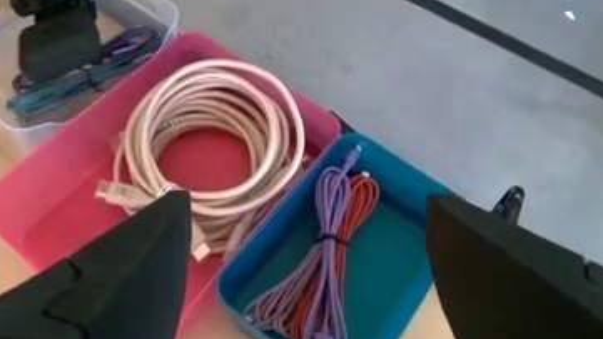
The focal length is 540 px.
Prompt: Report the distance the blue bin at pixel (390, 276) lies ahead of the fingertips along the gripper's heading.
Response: 0.289 meters

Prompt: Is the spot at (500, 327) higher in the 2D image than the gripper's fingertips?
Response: No

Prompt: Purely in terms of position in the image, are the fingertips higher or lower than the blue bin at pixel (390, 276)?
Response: Higher

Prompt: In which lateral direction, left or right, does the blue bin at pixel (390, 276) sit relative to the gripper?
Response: Right

